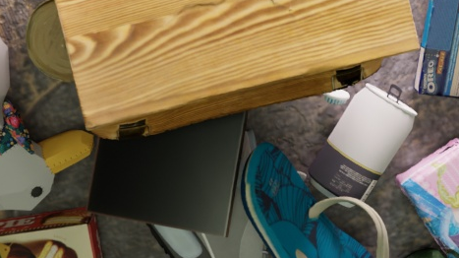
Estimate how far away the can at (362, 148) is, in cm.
90.3
